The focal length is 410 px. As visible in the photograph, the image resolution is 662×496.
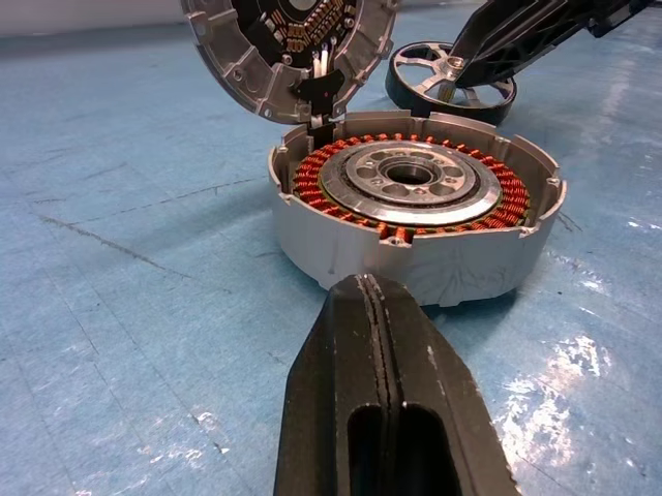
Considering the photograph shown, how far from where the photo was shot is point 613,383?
4.24 inches

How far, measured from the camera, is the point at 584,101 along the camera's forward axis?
11.74 inches

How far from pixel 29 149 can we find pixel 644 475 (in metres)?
0.279

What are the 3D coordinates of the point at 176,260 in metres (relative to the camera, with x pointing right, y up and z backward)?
(-0.054, -0.004, -0.144)

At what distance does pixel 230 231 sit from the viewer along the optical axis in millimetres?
159

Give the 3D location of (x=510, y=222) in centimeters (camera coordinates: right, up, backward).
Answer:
(5.4, 0.8, -12.2)

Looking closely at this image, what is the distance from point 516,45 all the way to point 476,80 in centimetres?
2.7

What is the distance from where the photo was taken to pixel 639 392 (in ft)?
0.347

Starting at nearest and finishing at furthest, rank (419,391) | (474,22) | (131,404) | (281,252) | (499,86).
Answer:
(419,391) < (131,404) < (281,252) < (474,22) < (499,86)

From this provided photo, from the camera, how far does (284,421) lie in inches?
2.39

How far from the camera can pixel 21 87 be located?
0.945 ft

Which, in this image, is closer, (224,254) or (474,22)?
(224,254)

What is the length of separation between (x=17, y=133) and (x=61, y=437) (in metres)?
0.207

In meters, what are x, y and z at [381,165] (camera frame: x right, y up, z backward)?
(0.018, 0.030, -0.144)

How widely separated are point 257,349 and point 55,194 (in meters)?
0.129

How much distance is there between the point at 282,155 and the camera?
14.4 cm

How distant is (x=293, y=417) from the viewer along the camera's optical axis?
0.061m

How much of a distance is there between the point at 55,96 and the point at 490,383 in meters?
0.318

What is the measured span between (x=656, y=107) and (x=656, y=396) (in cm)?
27.9

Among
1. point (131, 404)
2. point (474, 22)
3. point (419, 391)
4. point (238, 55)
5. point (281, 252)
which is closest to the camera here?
point (419, 391)

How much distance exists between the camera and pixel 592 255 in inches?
6.00

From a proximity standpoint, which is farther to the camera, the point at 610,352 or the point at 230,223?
the point at 230,223
